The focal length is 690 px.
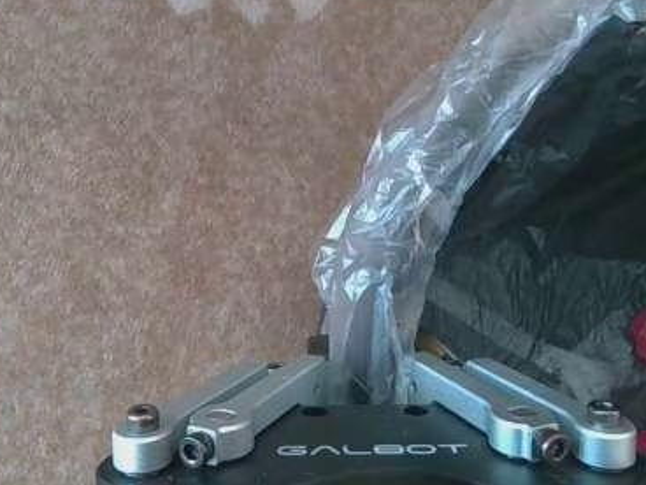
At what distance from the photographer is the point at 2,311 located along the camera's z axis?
43.3 centimetres

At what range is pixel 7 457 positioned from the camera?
1.391 feet

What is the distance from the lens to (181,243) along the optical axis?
1.490ft

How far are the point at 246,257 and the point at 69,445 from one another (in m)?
0.157

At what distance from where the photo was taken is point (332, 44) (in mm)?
486

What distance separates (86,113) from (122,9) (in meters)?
0.078

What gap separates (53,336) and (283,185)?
175 mm

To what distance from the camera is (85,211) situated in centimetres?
44.8

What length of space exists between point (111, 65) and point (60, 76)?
3.4 cm

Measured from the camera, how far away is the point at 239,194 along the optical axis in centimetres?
46.3

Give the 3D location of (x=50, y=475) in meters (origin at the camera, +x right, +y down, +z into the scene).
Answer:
(-0.165, 0.140, 0.426)

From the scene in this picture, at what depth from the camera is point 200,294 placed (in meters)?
0.452

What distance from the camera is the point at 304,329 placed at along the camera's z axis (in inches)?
18.09

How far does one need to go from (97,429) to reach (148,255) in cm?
11.1

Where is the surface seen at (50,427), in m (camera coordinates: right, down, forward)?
(-0.167, 0.113, 0.429)

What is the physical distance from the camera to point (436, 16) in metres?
0.500

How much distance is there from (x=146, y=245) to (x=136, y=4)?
0.555 ft

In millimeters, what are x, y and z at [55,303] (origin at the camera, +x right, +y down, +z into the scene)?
(-169, 38, 439)
